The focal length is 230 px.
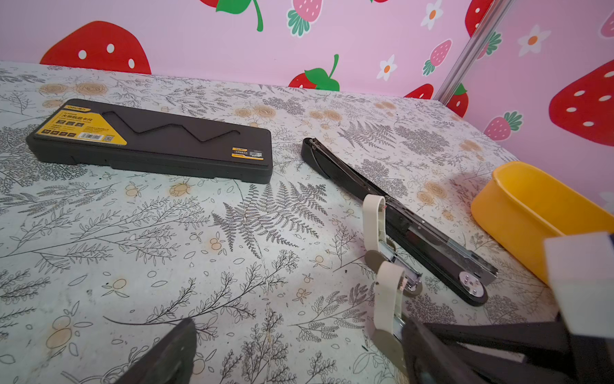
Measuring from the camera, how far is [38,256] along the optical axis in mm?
178

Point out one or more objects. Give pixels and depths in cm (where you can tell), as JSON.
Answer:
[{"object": "yellow label", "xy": [84, 126], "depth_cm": 25.1}, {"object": "yellow tray", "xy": [530, 203]}]

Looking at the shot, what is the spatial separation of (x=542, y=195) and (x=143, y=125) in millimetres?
614

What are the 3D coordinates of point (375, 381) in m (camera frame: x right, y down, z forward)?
(0.055, 0.143, 0.183)

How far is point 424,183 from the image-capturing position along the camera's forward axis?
15.82 inches

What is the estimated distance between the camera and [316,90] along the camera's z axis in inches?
22.17

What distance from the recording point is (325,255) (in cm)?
25.0

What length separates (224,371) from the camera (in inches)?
6.35

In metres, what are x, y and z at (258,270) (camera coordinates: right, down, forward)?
(-0.047, 0.071, 0.219)

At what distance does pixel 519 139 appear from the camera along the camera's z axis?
64.3cm

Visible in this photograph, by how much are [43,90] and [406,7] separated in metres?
0.712

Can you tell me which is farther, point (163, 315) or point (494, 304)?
point (494, 304)

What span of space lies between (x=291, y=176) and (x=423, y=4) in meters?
0.570

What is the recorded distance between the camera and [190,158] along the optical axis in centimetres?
26.3

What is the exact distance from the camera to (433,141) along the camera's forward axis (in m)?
0.536

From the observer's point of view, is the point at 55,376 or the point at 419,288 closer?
the point at 55,376

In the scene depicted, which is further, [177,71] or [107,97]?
[177,71]

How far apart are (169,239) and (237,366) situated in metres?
0.123
